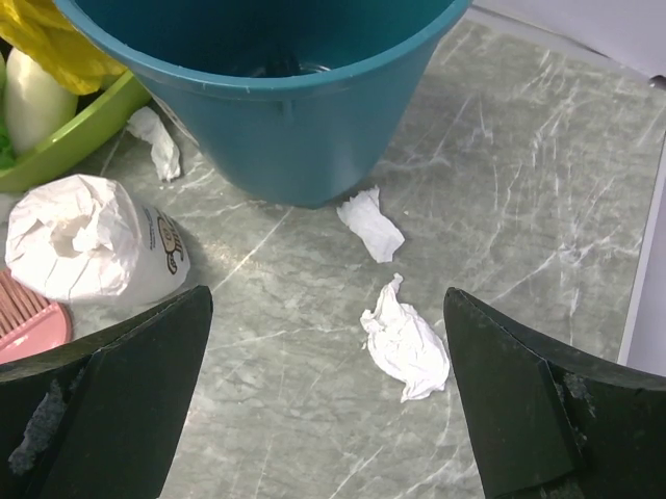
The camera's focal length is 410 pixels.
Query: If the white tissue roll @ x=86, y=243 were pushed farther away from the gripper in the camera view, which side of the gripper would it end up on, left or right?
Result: left
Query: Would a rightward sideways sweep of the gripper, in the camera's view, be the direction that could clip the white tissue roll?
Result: no
